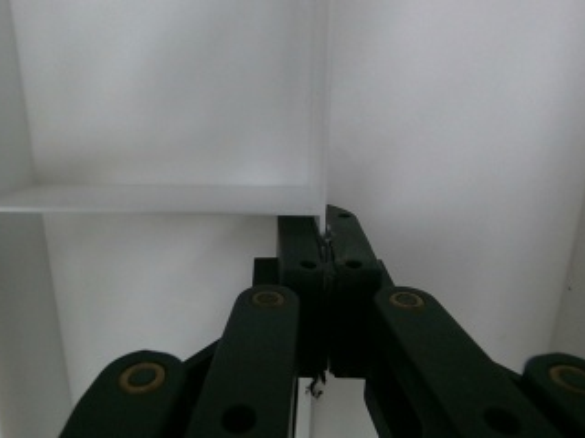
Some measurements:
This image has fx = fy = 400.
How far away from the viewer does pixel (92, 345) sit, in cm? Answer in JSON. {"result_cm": 18.1}
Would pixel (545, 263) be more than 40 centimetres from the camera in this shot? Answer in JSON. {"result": false}
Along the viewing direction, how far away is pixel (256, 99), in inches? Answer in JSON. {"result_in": 5.9}
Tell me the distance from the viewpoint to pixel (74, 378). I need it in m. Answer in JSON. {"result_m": 0.186}
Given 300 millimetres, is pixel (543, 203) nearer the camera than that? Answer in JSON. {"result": true}
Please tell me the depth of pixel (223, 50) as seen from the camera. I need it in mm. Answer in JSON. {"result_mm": 142}
